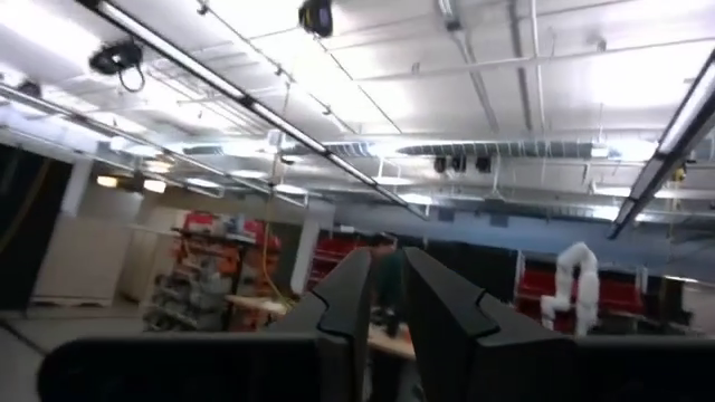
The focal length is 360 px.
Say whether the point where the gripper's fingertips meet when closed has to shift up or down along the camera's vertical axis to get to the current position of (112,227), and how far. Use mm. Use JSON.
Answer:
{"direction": "down", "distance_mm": 182}

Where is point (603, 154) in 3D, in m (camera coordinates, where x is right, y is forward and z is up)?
(2.006, 2.953, 0.415)

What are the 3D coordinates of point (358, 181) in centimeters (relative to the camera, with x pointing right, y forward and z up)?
(-2.7, 407.5, 26.4)

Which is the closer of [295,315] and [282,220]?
[295,315]

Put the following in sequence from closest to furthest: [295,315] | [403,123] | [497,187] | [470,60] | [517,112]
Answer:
[295,315] < [470,60] < [517,112] < [403,123] < [497,187]

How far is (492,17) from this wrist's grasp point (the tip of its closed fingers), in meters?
2.236

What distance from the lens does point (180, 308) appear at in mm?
2495

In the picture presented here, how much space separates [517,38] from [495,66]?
0.806 feet

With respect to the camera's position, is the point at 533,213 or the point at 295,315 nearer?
the point at 295,315

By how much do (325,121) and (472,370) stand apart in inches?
127.01

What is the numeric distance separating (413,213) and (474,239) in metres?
0.710

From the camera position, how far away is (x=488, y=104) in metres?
2.690

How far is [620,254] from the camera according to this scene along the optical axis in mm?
3638

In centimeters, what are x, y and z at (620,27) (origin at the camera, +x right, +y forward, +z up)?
(137.6, 189.1, 94.0)

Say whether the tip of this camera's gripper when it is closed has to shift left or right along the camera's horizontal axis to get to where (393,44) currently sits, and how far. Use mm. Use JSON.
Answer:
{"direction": "right", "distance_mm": 196}

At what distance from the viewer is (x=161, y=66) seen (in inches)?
102.79

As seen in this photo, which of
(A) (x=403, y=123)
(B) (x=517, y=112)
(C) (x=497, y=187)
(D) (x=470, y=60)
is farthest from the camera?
(C) (x=497, y=187)

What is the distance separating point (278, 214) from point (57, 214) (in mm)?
1919

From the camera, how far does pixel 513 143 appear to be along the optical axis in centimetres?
308.0

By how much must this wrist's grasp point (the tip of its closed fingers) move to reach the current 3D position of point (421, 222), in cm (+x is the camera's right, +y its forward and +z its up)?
(67.6, 394.9, -18.0)

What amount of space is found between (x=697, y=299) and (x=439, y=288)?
15.035ft

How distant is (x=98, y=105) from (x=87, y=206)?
0.964 m

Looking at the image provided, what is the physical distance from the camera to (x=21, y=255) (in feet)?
9.008

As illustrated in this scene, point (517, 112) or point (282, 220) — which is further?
point (282, 220)

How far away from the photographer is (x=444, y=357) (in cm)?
7.3

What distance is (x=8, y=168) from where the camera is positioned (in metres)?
2.736

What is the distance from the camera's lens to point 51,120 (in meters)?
3.335
